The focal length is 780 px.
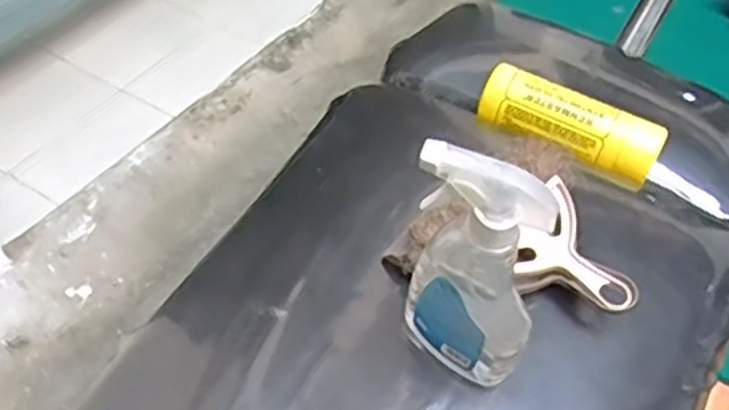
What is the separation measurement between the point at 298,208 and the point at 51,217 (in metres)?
0.85

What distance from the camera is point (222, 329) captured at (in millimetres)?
649

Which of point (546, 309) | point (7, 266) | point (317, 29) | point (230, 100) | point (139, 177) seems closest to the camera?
point (546, 309)

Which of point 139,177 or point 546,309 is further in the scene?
point 139,177

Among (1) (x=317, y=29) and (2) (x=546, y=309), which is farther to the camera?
(1) (x=317, y=29)

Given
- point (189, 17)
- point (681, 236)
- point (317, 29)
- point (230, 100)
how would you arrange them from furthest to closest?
point (189, 17), point (317, 29), point (230, 100), point (681, 236)

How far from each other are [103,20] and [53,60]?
225 millimetres

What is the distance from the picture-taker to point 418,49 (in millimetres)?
993

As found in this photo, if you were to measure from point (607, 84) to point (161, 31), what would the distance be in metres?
1.64

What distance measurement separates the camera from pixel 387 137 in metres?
0.79

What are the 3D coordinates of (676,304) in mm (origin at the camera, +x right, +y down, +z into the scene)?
(289, 92, 724)

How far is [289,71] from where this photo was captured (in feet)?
5.94

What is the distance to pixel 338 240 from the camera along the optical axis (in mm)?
714

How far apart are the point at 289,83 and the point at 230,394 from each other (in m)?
1.25

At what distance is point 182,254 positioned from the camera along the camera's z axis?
141.7cm

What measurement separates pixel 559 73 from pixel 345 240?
484mm

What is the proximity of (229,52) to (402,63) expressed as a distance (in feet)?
4.53

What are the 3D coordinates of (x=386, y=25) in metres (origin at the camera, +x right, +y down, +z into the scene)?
(0.056, -0.457, 1.994)

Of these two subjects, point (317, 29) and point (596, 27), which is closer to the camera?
point (317, 29)

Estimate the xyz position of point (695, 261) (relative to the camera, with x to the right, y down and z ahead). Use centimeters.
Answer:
(33.4, 5.7, 78.8)

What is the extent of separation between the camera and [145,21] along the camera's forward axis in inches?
93.19

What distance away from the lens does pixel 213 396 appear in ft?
1.98

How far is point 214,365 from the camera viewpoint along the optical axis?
62.3cm
